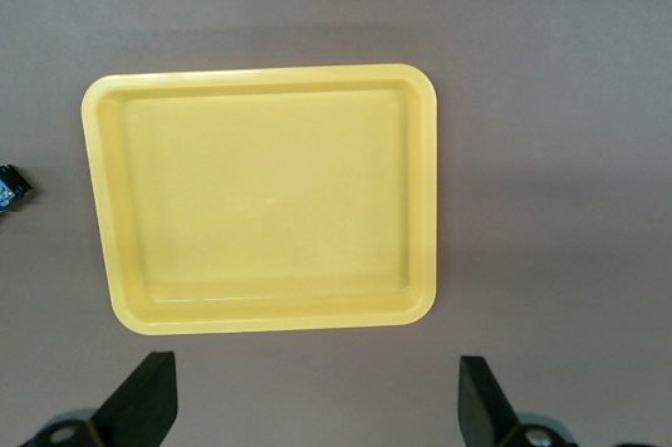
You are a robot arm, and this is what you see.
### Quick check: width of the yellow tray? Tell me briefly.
The yellow tray: about 332 mm.

